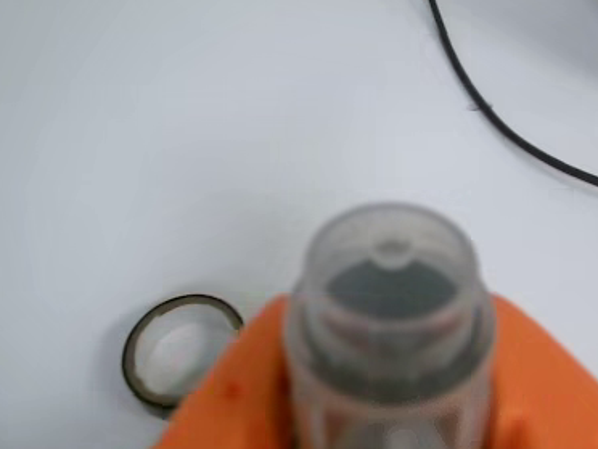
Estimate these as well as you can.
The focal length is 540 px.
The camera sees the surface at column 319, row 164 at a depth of 31.1 cm.
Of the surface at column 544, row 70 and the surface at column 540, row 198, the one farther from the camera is the surface at column 544, row 70.
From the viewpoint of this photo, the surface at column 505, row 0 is 41.0 cm away.
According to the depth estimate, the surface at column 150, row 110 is 33.7 cm from the camera.
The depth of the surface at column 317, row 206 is 29.5 cm.
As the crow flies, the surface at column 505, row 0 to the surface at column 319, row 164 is 23.4 cm.
